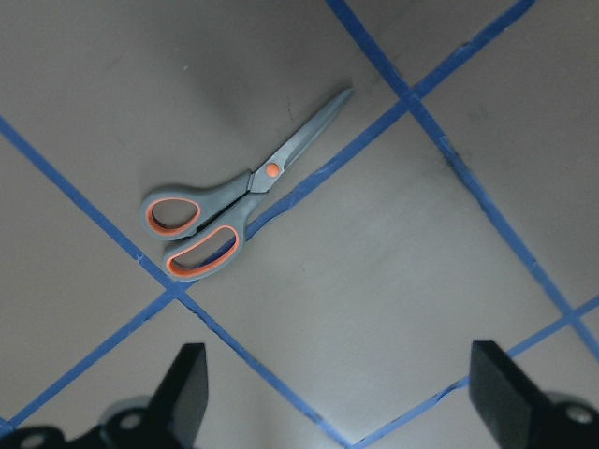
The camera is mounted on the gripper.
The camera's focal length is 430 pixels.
[request] i need the depth for point (531, 262)
A) 350 millimeters
B) 78 millimeters
C) 212 millimeters
D) 129 millimeters
[reply] A
[request] i need the depth for point (93, 342)
A) 368 millimeters
B) 767 millimeters
C) 177 millimeters
[reply] A
[request] i need the depth for point (432, 365)
A) 698 millimeters
B) 384 millimeters
[reply] B
